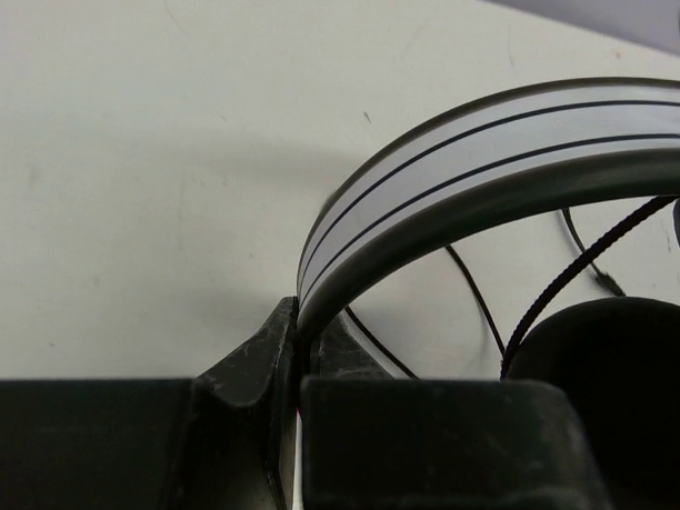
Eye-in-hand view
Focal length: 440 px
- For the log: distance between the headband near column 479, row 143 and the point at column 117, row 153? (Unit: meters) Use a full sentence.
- From the headband near column 479, row 143 to the point at column 117, row 153 it is 0.326 m.
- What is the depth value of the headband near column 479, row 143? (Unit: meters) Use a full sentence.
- The distance between the camera and the headband near column 479, row 143 comes out to 0.090 m.
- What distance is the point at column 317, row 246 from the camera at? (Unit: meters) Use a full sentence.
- Seen from the camera, the point at column 317, row 246 lies at a depth of 0.113 m.
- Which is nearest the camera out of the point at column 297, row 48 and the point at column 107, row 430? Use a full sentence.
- Measured from the camera, the closer of the point at column 297, row 48 and the point at column 107, row 430 is the point at column 107, row 430.
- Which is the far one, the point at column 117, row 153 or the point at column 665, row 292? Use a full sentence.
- Out of the point at column 117, row 153 and the point at column 665, row 292, the one further from the camera is the point at column 665, row 292.
